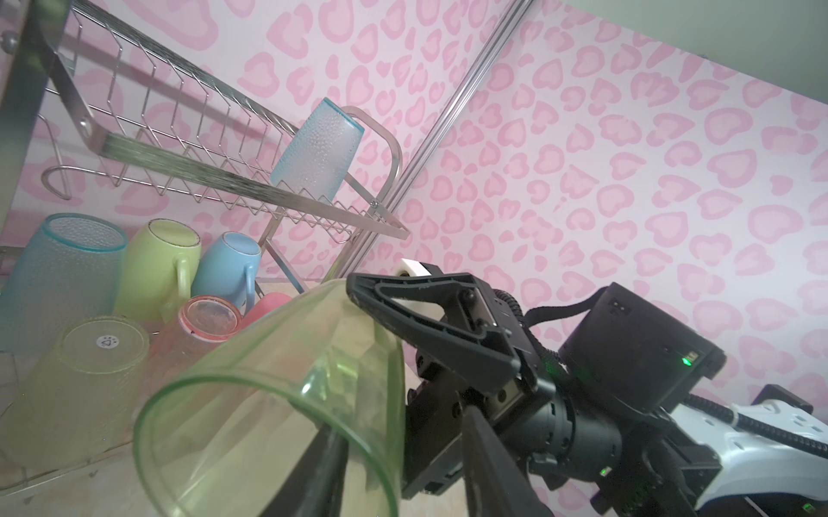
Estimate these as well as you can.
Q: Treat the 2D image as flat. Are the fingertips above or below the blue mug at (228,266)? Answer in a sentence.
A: In the 2D image, the fingertips are below the blue mug at (228,266).
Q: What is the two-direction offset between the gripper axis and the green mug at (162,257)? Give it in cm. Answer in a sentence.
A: Aligning the claw with the green mug at (162,257) in the end effector's frame takes 28.3 centimeters left and 6.6 centimeters down.
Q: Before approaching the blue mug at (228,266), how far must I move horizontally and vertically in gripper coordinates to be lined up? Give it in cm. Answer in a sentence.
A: In the gripper's own frame, pointing the fingers straight at the blue mug at (228,266) calls for a shift of 24.6 centimeters left and 10.9 centimeters down.
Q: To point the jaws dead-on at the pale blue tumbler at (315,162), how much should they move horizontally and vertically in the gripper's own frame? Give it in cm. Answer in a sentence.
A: In the gripper's frame, pointing the fingers straight at the pale blue tumbler at (315,162) calls for a shift of 9.9 centimeters left and 2.9 centimeters up.
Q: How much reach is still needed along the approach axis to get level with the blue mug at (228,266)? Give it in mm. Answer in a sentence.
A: The blue mug at (228,266) lies ahead of the gripper tips, along the gripper axis, by 309 millimeters.
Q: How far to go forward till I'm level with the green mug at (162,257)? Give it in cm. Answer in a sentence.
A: The approach depth from the fingertips to the green mug at (162,257) is about 25.0 centimeters.
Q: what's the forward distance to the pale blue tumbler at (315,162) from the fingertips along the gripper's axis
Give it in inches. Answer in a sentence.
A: Measured along the approach axis, the fingertips are short of the pale blue tumbler at (315,162) by 11.5 inches.
